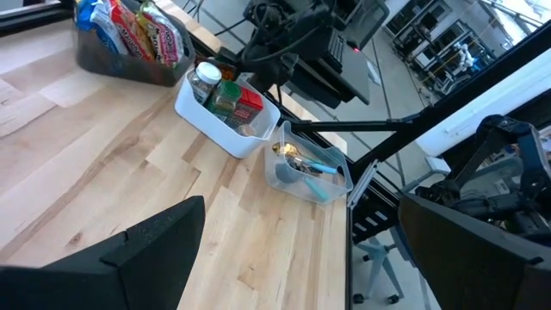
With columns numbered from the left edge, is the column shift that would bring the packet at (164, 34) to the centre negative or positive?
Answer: positive
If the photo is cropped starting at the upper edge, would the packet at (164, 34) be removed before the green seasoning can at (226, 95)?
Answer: yes
